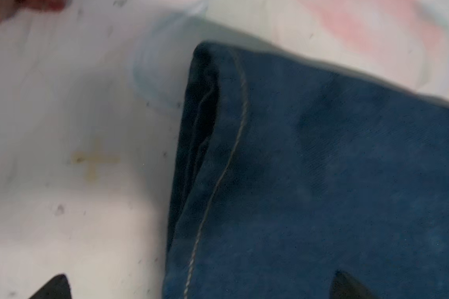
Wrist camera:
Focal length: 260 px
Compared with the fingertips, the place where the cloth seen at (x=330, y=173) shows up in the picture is higher.
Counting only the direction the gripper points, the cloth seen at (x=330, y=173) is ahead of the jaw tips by 8 cm.
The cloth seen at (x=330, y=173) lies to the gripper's right.
